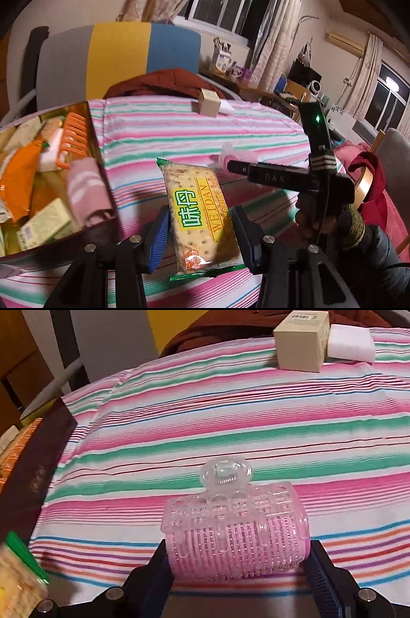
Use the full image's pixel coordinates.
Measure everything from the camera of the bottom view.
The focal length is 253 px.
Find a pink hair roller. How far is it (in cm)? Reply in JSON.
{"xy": [237, 538], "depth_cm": 10.0}
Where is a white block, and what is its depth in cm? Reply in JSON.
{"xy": [352, 343], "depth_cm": 24.4}
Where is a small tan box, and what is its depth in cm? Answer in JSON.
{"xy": [302, 341], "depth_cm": 23.3}
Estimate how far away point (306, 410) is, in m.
0.211
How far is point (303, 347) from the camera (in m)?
0.239
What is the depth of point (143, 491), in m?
0.179
